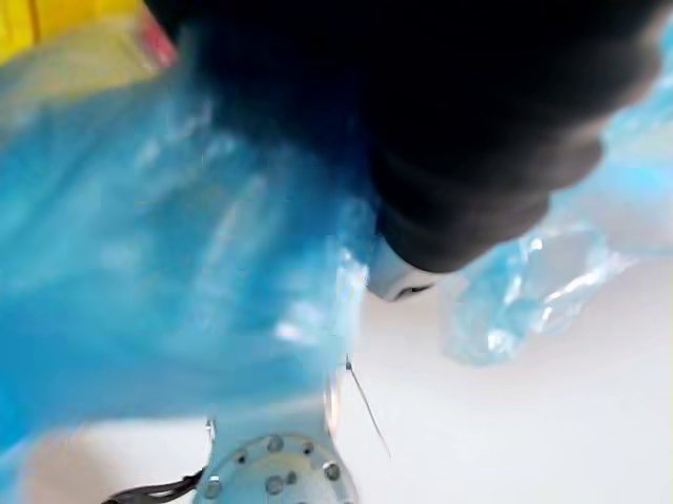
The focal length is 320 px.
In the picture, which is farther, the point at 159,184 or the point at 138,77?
the point at 138,77

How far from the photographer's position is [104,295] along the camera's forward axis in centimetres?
8.8

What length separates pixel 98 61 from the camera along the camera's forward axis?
0.458ft

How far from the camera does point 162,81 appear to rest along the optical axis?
3.09 inches

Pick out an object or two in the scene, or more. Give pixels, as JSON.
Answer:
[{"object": "blue film", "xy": [158, 231]}]

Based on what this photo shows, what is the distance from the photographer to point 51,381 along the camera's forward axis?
9.2 cm

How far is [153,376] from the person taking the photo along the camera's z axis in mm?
95

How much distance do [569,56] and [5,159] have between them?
132 mm

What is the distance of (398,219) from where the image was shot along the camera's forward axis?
0.282ft

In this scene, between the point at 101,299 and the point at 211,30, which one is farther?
the point at 101,299

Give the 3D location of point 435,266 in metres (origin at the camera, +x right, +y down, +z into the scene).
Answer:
(0.026, 0.002, 0.091)

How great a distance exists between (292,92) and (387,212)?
3.8 centimetres

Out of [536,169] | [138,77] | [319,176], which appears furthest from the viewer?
[138,77]

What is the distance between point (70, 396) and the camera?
9.7 cm

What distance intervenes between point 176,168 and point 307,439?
0.129 metres

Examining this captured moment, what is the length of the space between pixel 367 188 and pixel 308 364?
0.052 meters

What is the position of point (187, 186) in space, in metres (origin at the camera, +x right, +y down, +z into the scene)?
(-0.042, -0.020, 0.085)

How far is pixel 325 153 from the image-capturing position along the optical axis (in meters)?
0.084
